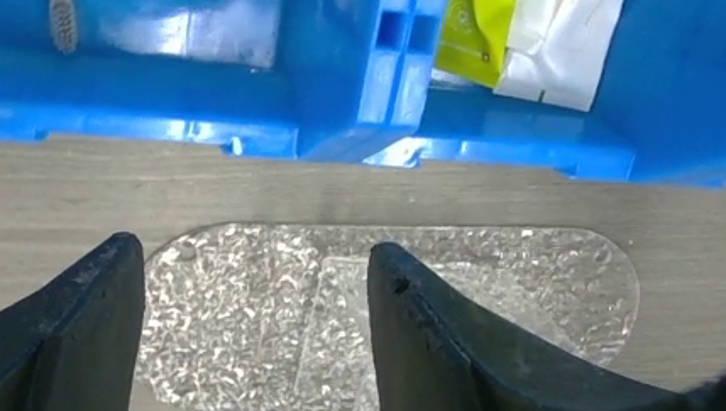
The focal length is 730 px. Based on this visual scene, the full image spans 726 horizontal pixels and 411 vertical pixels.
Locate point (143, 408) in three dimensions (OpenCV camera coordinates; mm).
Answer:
(-120, 111, 393)

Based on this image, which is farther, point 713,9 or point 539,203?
point 539,203

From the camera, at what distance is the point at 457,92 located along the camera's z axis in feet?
1.144

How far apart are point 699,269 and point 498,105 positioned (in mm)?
192

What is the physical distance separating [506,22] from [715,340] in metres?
0.285

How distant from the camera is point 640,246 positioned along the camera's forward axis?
1.438 feet

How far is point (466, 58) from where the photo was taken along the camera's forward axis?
0.316 metres

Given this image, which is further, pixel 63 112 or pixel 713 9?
pixel 713 9

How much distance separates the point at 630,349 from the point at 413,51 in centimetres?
31.5

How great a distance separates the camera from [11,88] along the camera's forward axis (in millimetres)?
260

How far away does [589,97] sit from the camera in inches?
14.33

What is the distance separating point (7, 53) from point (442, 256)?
0.787 ft

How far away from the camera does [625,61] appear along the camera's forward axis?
0.349m

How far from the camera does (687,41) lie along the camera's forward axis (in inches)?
12.39

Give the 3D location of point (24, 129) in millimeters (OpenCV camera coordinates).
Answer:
(-125, -28, 255)

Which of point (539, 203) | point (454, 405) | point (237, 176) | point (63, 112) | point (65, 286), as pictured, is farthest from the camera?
point (539, 203)

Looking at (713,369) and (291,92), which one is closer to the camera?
(291,92)

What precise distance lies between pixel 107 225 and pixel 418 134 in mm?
155

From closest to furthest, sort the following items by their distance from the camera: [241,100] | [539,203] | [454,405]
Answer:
[454,405], [241,100], [539,203]

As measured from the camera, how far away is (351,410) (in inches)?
17.06

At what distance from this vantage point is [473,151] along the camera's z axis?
315 mm

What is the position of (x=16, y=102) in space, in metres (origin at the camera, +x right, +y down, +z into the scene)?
(-0.127, -0.038, 0.252)

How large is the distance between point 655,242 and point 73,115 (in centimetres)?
33.0
